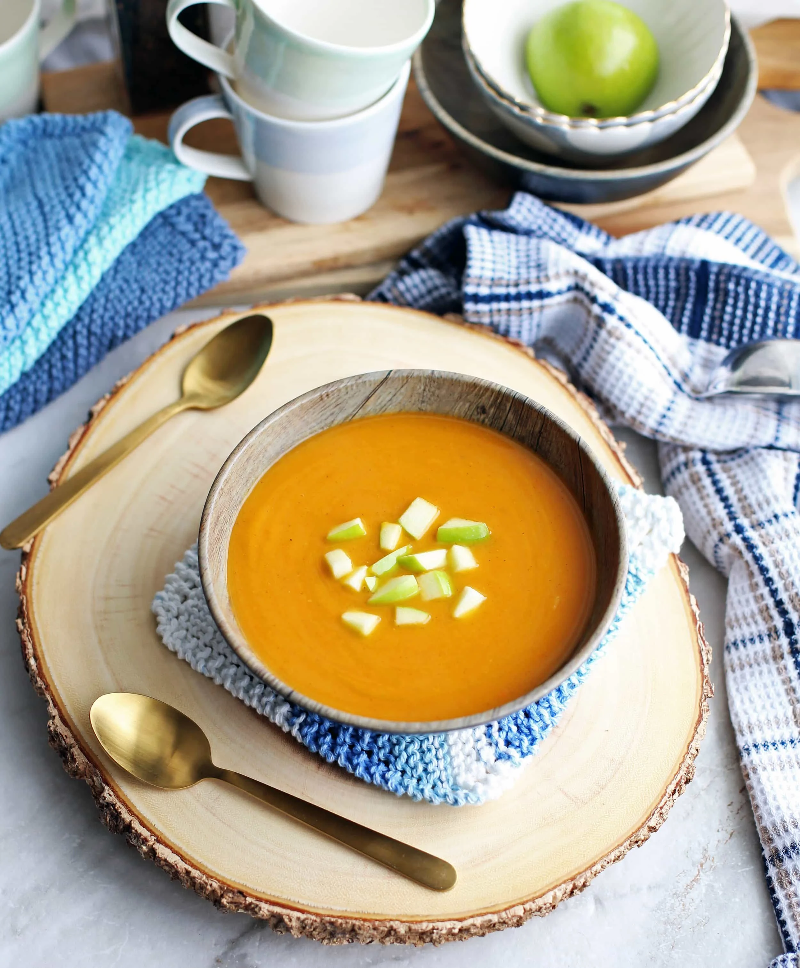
The scene depth at the wooden cutting board at 432,195 is 0.780 m.
The camera's distance to the wooden bowl of soup at 413,550 comes out to 0.583 m.
The gold spoon at 191,762 is at a depth of 0.569 m.
For the knitted blue trivet at 393,753 versus the white ceramic cup at 299,154, the deeper object is the white ceramic cup.
